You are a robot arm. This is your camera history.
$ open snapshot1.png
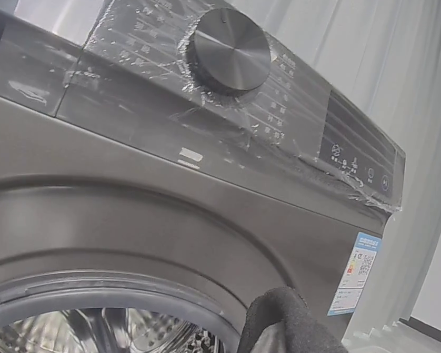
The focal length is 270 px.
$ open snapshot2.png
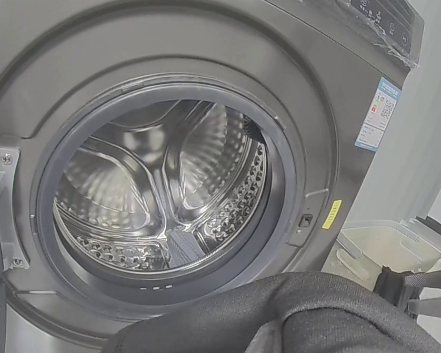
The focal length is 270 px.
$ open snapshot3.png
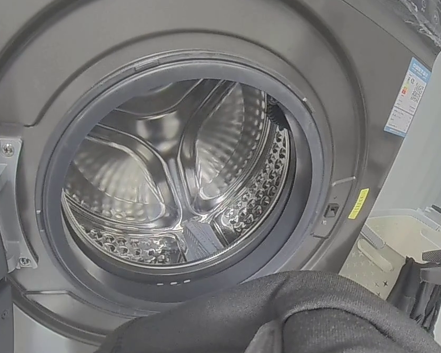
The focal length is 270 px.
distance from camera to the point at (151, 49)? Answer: 20.9 cm
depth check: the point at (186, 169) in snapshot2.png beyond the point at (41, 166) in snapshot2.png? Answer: yes
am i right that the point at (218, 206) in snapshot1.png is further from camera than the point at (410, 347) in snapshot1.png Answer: no
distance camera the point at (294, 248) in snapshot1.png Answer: 24.9 cm
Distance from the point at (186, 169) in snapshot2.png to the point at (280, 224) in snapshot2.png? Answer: 29.7 cm
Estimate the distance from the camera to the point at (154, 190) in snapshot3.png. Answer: 60.1 cm
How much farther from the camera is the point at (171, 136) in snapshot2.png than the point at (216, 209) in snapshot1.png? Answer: 36.8 cm
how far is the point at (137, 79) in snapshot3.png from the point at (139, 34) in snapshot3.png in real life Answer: 3.5 cm
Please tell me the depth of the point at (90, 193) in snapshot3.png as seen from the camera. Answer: 55.0 cm
